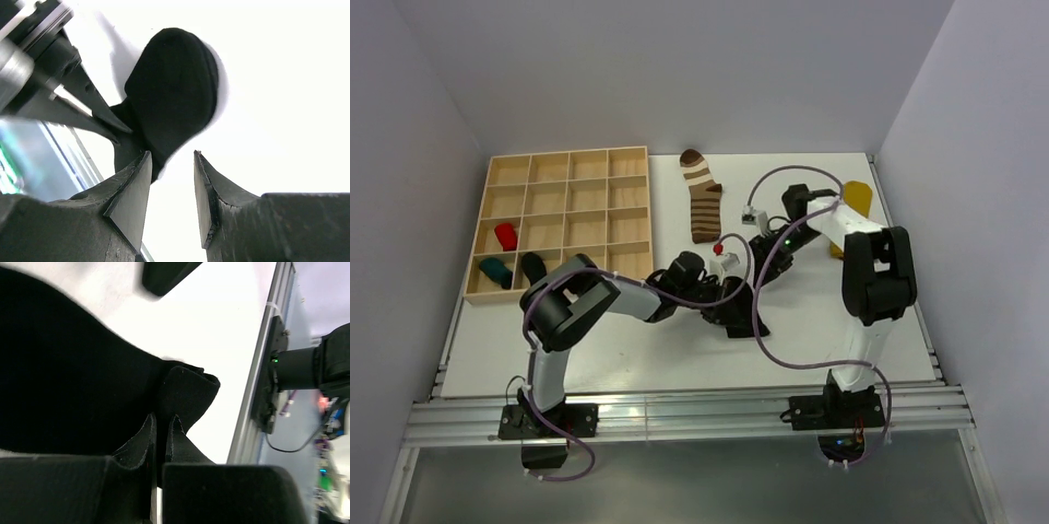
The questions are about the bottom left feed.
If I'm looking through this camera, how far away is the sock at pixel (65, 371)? 12.0 cm.
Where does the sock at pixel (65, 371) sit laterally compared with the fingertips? Left by 5.5 cm.
